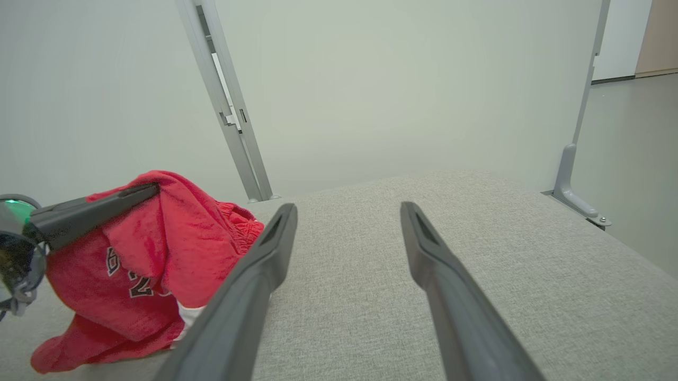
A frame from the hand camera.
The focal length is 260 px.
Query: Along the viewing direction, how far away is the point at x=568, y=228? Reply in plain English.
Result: The camera is 0.289 meters from the point at x=568, y=228.
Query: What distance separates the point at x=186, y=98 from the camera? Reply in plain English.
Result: The camera is 0.656 meters from the point at x=186, y=98.
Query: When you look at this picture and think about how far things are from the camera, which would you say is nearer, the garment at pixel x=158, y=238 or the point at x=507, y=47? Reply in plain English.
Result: The garment at pixel x=158, y=238 is closer to the camera.
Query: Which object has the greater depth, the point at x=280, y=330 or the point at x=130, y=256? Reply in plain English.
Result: The point at x=280, y=330 is farther.
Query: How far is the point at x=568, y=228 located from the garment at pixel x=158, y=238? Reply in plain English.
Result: I get 0.410 meters.
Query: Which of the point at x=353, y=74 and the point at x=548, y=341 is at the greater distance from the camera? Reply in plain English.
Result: My answer is the point at x=353, y=74.
